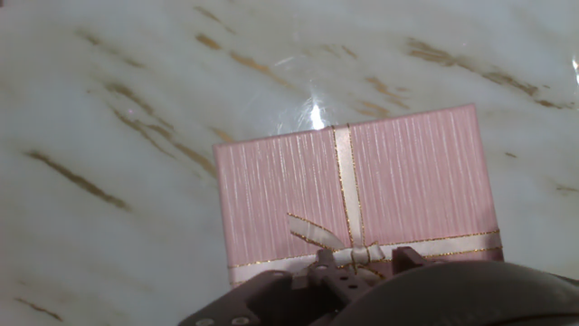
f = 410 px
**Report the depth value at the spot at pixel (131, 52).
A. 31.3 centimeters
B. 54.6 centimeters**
A.

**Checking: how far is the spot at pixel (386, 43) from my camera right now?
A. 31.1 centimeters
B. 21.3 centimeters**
A.

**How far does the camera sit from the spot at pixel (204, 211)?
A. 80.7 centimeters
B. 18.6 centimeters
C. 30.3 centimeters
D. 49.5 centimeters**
C.

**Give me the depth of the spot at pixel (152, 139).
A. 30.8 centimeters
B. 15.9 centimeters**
A.

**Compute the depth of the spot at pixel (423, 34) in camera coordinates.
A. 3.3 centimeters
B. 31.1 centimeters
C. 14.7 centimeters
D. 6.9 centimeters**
B.

